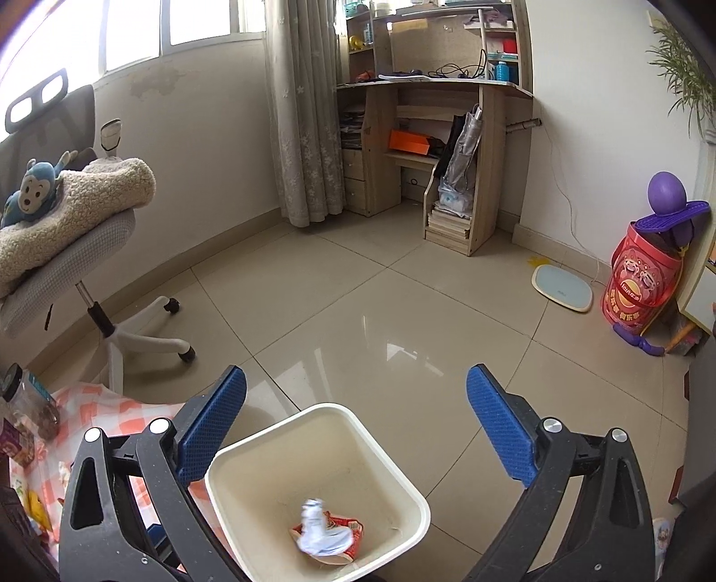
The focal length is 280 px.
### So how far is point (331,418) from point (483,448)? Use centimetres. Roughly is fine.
39 cm

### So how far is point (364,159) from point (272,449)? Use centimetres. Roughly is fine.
128 cm

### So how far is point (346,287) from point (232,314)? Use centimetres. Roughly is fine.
42 cm

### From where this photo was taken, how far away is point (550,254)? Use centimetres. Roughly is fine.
Point (550,254) sits about 103 cm away.

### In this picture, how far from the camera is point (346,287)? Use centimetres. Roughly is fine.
It's about 98 cm away.

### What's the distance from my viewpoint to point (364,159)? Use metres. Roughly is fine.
1.25 m.

